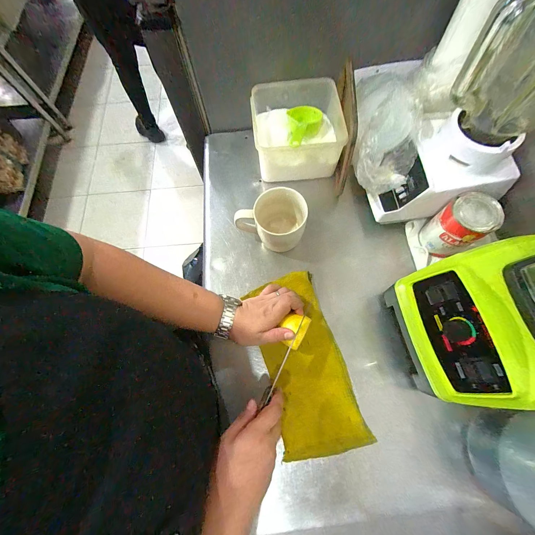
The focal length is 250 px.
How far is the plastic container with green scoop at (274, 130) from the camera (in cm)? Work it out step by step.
Edge pixels: (299, 79), (298, 181)
Real size ≈ 22.0 cm
Size in the image = sqrt((299 - 298)^2 + (181 - 79)^2) = 102 px
Distance from the camera = focal length * real size / size in the image = 250 * 22.0 / 102 = 53.9 cm
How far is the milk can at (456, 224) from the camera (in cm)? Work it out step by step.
Edge pixels: (421, 246), (498, 202)
Real size ≈ 15.3 cm
Size in the image = sqrt((498 - 421)^2 + (246 - 202)^2) = 89 px
Distance from the camera = focal length * real size / size in the image = 250 * 15.3 / 89 = 43.0 cm
